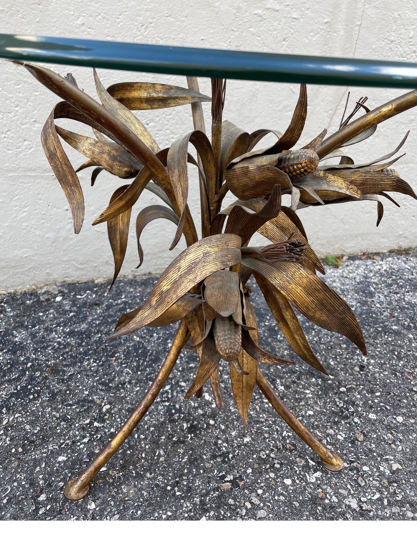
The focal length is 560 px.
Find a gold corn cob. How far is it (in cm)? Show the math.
Position in the image: (298, 163)
Endpoints: (278, 167), (318, 158)
Size in the image = √((318 - 278)² + (167 - 158)²) = 41 px
Physical size ≈ 5.0 cm
Depth = focal length · physical size / size in the image = 560 · 5.0 / 41 = 68.3 cm
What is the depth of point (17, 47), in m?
0.464
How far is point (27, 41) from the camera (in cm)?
46.5
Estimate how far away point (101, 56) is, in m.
0.458
